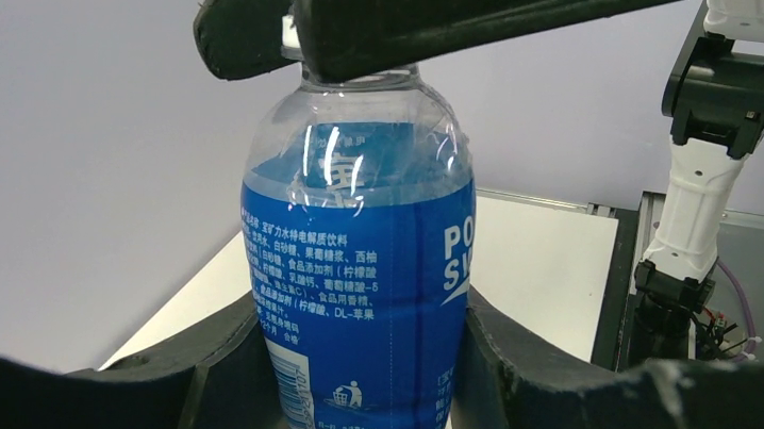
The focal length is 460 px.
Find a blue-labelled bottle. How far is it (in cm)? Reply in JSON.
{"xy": [361, 283], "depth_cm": 8.1}
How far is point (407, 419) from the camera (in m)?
0.097
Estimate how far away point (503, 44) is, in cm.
80.8
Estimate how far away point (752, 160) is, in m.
0.738
